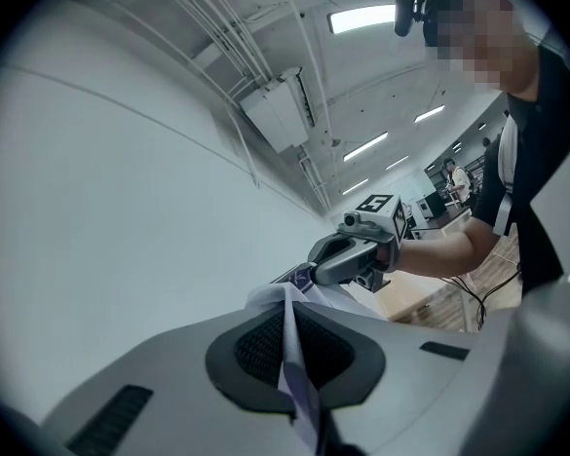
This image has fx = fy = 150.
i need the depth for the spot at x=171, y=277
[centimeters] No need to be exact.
I'd say 29 centimeters.

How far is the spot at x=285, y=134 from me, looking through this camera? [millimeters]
Somewhere near 1724 millimeters.

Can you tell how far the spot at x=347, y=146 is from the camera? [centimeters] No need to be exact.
It's 341 centimeters away.

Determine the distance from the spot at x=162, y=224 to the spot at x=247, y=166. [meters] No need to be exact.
Just about 0.94 meters.

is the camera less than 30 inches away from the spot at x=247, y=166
No.

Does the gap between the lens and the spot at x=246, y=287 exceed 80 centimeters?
No.

